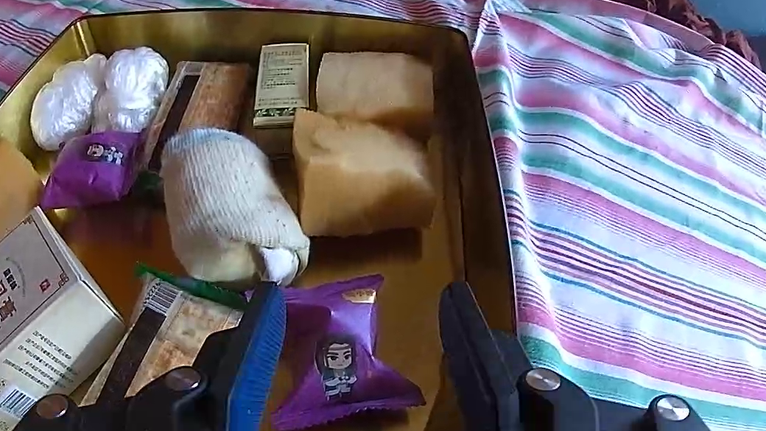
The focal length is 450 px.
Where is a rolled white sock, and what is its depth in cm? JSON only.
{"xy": [231, 202], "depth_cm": 18.0}
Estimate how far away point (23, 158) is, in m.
0.192
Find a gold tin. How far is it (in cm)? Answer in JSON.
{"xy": [485, 172], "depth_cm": 20.5}
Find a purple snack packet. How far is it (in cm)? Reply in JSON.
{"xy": [343, 356], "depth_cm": 15.0}
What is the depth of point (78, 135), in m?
0.248
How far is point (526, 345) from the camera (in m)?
0.179
